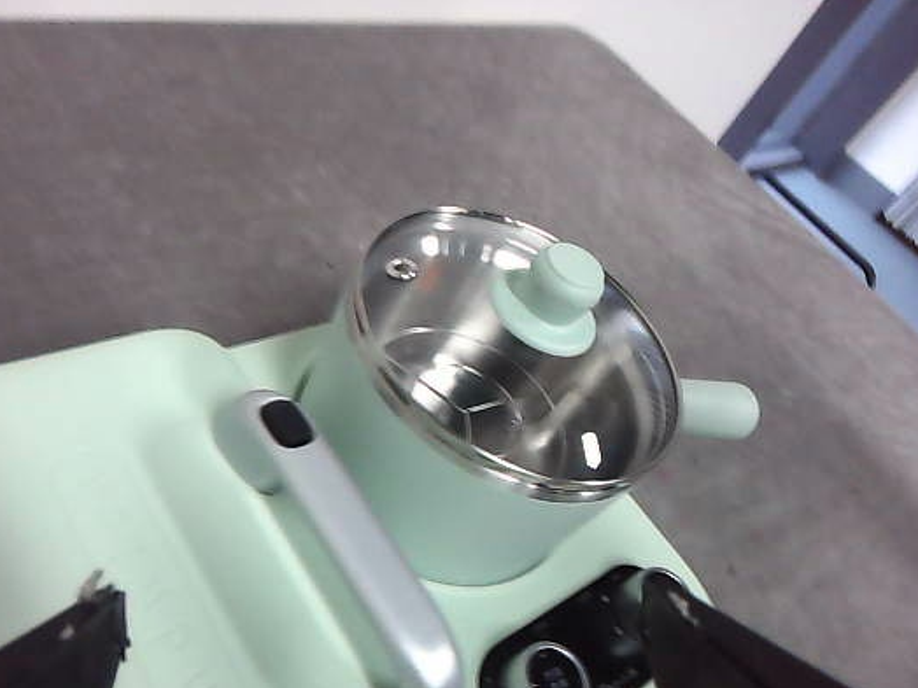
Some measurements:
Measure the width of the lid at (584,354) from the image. ~0.098 m
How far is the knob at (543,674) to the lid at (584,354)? ~0.139 m
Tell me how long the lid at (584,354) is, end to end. ~0.148 m
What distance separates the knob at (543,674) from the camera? ~0.329 m
